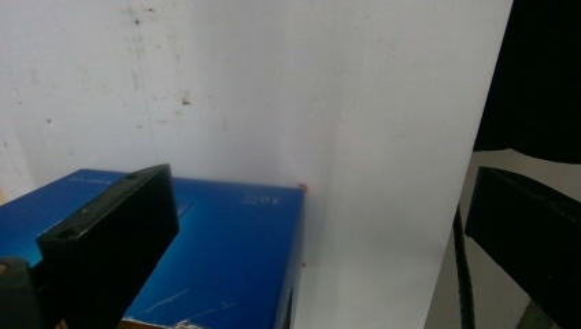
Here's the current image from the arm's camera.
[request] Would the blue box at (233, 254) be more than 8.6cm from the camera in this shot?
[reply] yep
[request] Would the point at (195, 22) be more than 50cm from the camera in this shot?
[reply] nope
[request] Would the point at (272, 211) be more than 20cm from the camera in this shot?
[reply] yep
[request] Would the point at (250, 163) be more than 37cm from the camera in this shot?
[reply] nope
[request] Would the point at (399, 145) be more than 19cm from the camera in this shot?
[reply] yep
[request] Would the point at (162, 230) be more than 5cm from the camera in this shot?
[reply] yep
